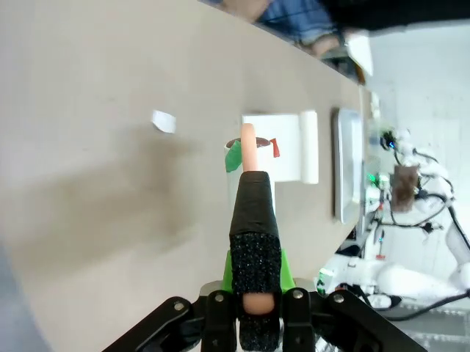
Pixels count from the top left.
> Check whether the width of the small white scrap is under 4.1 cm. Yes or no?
yes
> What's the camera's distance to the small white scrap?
28.5 cm
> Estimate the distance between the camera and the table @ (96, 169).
22.7 cm
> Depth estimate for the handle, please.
19.1 cm
